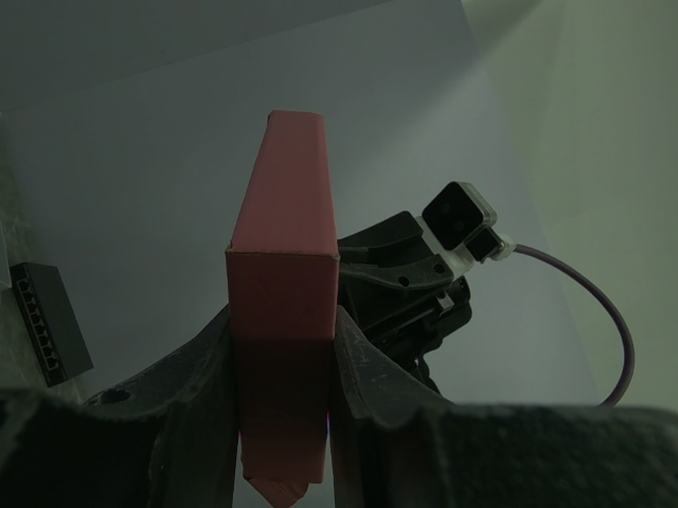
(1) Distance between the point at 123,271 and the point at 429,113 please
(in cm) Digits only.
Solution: 63.4
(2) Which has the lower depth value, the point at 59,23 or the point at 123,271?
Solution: point at 59,23
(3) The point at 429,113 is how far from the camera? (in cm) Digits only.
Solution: 90.1
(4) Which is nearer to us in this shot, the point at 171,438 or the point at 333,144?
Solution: point at 171,438
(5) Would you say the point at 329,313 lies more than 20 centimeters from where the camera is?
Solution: no
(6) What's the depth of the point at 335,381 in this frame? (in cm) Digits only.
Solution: 10.0
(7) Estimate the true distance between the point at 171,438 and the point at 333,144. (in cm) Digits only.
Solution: 82.6
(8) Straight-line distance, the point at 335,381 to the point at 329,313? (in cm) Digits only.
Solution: 1.6
